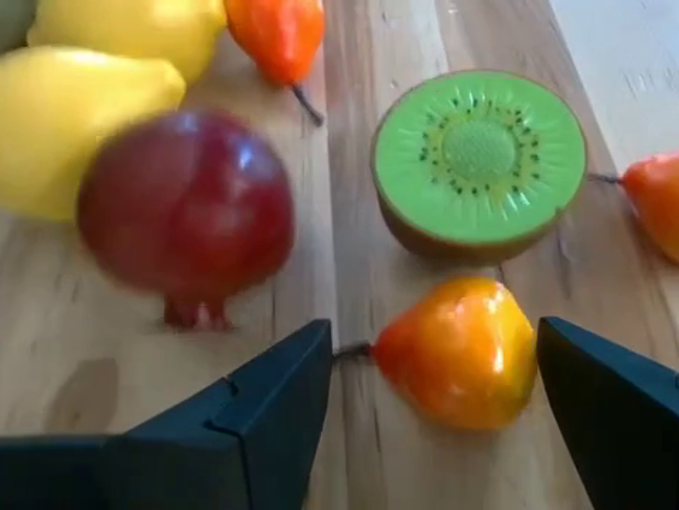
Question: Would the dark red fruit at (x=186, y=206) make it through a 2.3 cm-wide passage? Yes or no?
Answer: no

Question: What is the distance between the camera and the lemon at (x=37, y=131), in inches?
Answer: roughly 4 in

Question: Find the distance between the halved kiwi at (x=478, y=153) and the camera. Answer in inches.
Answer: roughly 4 in

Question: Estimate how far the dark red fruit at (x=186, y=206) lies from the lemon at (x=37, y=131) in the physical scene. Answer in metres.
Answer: roughly 0.05 m

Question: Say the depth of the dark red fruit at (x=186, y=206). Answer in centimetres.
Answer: roughly 9 cm

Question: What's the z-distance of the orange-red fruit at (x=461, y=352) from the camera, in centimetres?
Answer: roughly 9 cm

